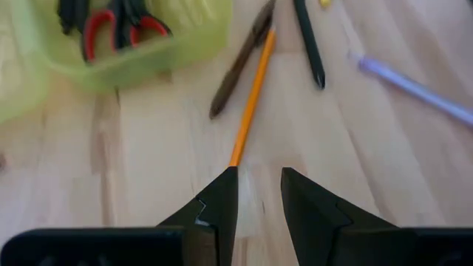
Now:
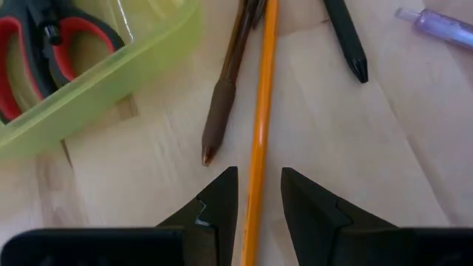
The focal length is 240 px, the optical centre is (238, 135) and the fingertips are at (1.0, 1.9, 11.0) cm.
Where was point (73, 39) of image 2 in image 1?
[143, 29]
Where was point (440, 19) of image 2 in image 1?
[376, 62]
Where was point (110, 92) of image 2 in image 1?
[156, 63]
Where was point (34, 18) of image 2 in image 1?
[126, 11]
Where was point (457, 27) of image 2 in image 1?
[386, 69]
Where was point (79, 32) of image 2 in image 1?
[148, 26]
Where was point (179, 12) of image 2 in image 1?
[213, 24]
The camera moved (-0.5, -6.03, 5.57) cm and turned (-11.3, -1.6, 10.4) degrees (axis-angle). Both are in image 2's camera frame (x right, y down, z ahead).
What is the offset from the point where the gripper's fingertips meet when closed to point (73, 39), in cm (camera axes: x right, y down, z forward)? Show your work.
Same point in image 1: (143, 29)
Lens distortion: small
With the camera's turn undone = (143, 29) rotated by (11.3, 1.6, -10.4) degrees = (117, -10)
Disparity in y = -10 - 39 = -49 px
Pixels from centre = -10 - 135 = -145 px
Depth = (focal length * move down - pixels from centre * move ahead) / disparity = (240 * (-6.03) - (-145) * 5.57) / (-49) = (-1447.2 - (-807.65)) / (-49) = -639.55 / (-49) = 13.1 cm
Right of the camera = (x - centre x) * depth / focal length = (73 - 238) * 13.1 / 240 = -9.0 cm
Down from the camera = (y - centre y) * depth / focal length = (39 - 135) * 13.1 / 240 = -5.2 cm
From the fingertips = (right, down, depth) - fingertips = (-9.0, -5.2, 13.1) - (1.0, 1.9, 11.0) = (-10.0, -7.1, 2.1) cm
Would the fingertips close on that exact spot? no
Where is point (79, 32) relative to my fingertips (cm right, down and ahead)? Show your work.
Same point in image 1: (148, 26)
Lens distortion: small
With the camera's turn undone = (148, 26) rotated by (11.3, 1.6, -10.4) degrees = (122, -15)
Disparity in y = -15 - 32 = -47 px
Pixels from centre = -15 - 135 = -150 px
Depth = (focal length * move down - pixels from centre * move ahead) / disparity = (240 * (-6.03) - (-150) * 5.57) / (-47) = (-1447.2 - (-835.5)) / (-47) = -611.7 / (-47) = 13.0 cm
Right of the camera = (x - centre x) * depth / focal length = (79 - 238) * 13.0 / 240 = -8.6 cm
Down from the camera = (y - centre y) * depth / focal length = (32 - 135) * 13.0 / 240 = -5.6 cm
From the fingertips = (right, down, depth) - fingertips = (-8.6, -5.6, 13.0) - (1.0, 1.9, 11.0) = (-9.6, -7.5, 2.0) cm
Would the fingertips close on that exact spot? no
